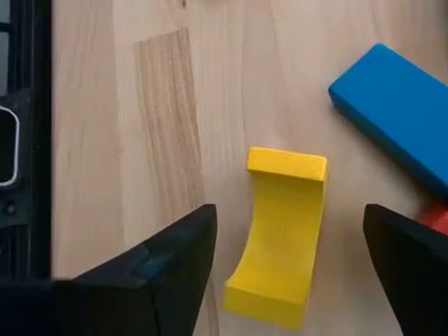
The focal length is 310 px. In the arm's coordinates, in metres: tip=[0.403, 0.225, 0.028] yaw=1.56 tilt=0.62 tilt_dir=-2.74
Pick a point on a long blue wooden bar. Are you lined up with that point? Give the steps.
Long blue wooden bar: pixel (438, 144)
Going straight down, the gripper lands at: (297, 220)
Gap right in the image ≈ 0.051 m
Gap up in the image ≈ 0.026 m
Image right, in the arm's axes = (cos(yaw), sin(yaw)) = (cos(1.56), sin(1.56)) = (0.011, 1.000)
Image up, in the arm's axes = (-sin(yaw), cos(yaw)) = (-1.000, 0.011)
Move = gap right × image right + gap up × image up = 0.051 × (0.011, 1.000) + 0.026 × (-1.000, 0.011) = (-0.025, 0.051) m
Goal = tip + move = (0.403, 0.225) + (-0.025, 0.051) = (0.378, 0.276) m
Distance to move = √((-0.025)² + 0.051²) = 0.057 m
Lined up (within 0.02 m)? 0.057 ≥ 0.02, so no
